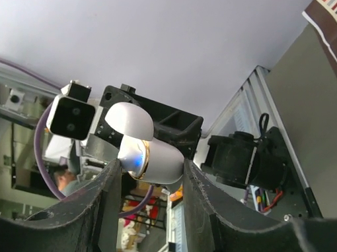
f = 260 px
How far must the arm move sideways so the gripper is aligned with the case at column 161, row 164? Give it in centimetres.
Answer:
0.4 centimeters to the right
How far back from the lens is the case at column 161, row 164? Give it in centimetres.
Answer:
14.3 centimeters
